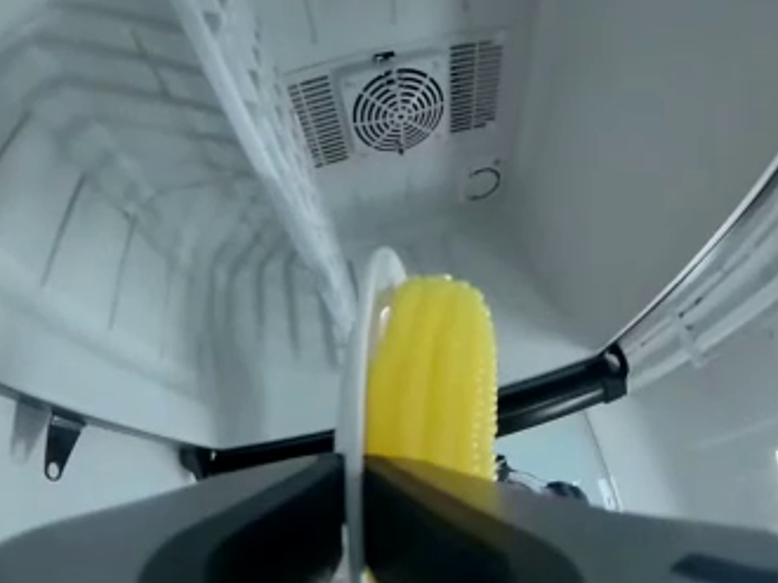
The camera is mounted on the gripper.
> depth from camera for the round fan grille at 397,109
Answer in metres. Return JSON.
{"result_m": 0.285}
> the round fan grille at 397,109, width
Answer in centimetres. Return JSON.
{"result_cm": 7.8}
